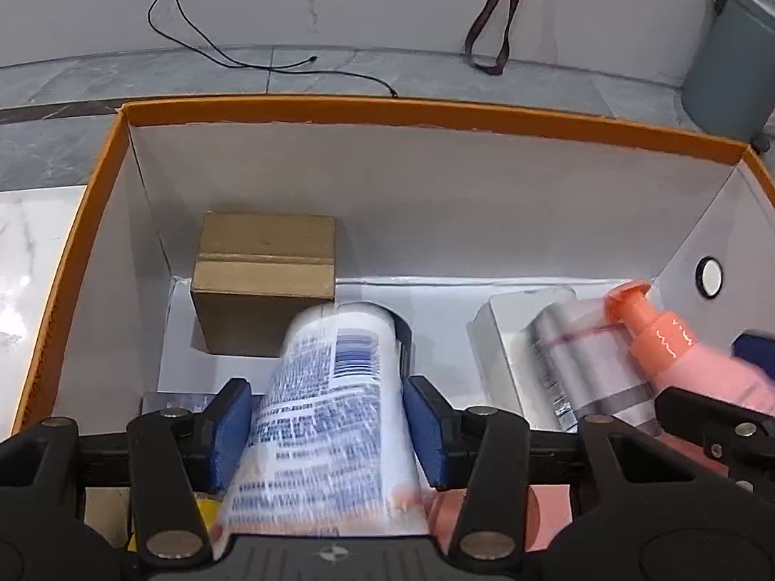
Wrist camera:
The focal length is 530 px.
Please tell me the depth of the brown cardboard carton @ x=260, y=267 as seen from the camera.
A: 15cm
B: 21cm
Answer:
B
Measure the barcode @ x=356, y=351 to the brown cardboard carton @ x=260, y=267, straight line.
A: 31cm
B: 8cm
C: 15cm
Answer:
B
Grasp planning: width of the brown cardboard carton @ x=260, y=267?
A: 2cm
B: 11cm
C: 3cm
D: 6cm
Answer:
D
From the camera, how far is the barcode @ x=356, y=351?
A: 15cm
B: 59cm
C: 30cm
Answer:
A
